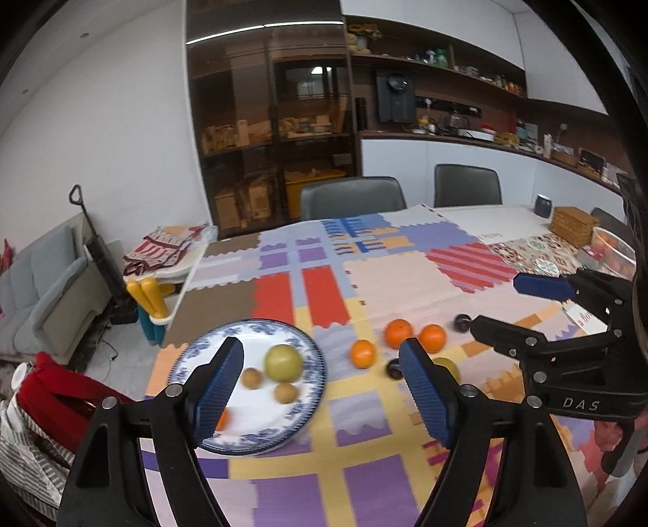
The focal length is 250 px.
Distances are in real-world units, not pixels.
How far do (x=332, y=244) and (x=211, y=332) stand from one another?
357 millimetres

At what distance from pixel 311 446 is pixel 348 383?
0.304 ft

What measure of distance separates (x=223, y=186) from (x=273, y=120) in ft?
1.555

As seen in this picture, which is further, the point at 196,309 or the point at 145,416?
the point at 196,309

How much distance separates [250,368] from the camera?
0.930 ft

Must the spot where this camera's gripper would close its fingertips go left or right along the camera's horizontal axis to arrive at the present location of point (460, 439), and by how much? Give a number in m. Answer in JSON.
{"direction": "right", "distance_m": 0.040}

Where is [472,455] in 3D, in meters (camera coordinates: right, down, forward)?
(0.040, 0.048, 0.044)

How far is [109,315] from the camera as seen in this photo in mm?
1462

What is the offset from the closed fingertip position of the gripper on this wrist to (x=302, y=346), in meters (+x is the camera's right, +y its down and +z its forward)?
(-0.025, 0.061, 0.198)

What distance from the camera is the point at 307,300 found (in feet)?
1.418

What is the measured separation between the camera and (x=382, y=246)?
22.71 inches

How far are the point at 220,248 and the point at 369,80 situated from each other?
146.3 cm

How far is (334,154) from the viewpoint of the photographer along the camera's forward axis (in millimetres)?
1383

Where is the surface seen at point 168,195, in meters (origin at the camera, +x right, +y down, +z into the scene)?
(-1.030, -0.540, 1.387)

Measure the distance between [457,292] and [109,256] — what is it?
6.786ft

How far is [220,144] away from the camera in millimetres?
1144

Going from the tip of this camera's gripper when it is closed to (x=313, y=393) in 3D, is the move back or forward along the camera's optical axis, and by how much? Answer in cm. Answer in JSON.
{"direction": "forward", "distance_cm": 13.3}

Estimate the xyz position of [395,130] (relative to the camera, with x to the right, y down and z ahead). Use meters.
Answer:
(0.505, -0.986, 1.434)

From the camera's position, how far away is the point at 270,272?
521mm

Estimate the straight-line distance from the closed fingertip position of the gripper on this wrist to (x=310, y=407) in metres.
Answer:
0.160

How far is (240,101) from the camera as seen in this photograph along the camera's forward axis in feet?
3.386

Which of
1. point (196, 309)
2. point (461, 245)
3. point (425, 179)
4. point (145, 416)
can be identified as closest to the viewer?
point (145, 416)

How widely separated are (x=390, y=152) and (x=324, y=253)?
2.896 feet

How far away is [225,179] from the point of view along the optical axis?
1.268 m

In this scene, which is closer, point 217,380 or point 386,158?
point 217,380

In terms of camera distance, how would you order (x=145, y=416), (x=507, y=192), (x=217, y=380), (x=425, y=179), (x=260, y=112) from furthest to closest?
(x=507, y=192), (x=425, y=179), (x=260, y=112), (x=217, y=380), (x=145, y=416)

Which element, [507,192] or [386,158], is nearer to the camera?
[386,158]
